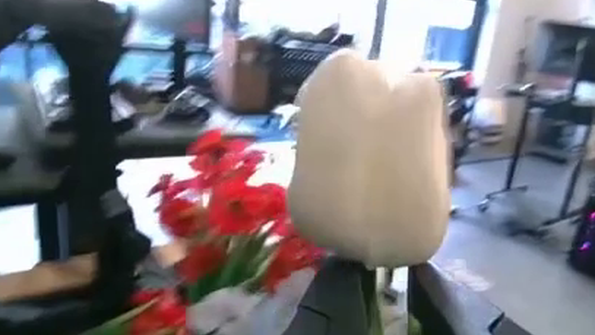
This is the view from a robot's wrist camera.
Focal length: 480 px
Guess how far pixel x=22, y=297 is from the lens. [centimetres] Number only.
71.9

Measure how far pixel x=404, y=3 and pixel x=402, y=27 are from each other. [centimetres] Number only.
18.5

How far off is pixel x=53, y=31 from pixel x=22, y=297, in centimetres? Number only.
39.5

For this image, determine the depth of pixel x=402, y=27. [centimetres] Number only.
400.0

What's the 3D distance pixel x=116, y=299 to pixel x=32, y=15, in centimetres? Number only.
37.7

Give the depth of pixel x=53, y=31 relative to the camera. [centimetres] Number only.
53.7

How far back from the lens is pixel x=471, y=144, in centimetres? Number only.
427.9

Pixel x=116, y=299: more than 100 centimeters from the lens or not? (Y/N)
N

